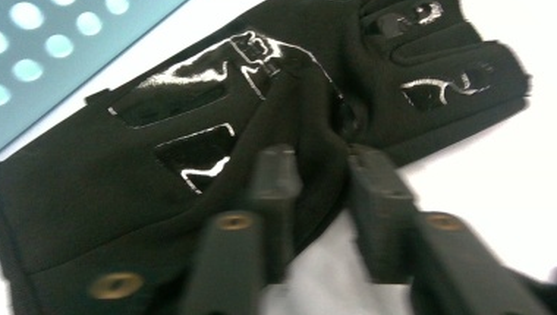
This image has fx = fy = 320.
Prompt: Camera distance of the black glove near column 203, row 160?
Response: It's about 104 mm away.

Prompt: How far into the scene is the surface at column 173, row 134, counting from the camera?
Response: That's 107 mm.

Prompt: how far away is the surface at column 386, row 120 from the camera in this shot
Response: About 105 mm from the camera.

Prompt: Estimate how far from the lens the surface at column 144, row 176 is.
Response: Roughly 102 mm from the viewpoint.

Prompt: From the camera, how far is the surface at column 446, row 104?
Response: Its depth is about 106 mm.

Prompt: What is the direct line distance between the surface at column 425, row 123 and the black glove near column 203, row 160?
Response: Estimated: 75 mm.

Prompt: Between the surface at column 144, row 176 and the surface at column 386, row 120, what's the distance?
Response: Just about 80 mm.

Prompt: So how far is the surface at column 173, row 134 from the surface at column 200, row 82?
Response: Around 23 mm.

